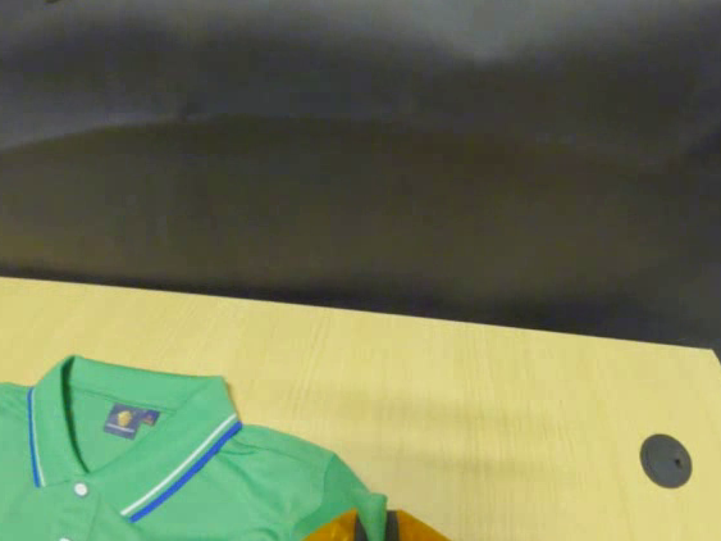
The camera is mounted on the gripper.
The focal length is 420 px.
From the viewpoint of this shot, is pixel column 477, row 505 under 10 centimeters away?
no
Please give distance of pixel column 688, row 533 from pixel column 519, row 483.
151 millimeters
